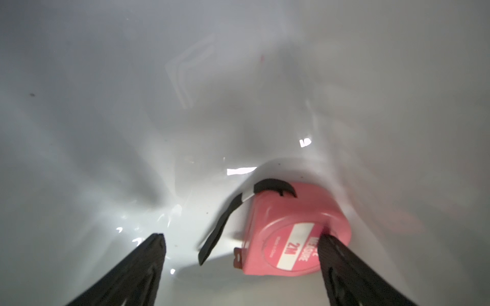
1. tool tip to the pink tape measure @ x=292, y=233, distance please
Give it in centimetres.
I'd put it at 2.8 centimetres.
